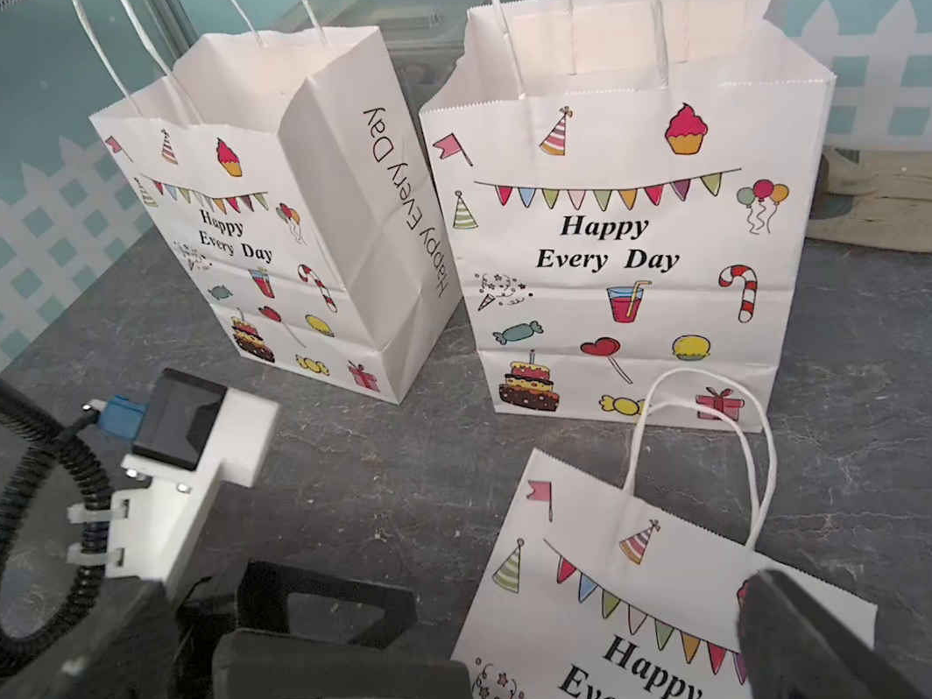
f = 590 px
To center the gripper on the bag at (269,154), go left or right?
Left
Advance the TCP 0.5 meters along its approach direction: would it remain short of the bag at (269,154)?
Nope
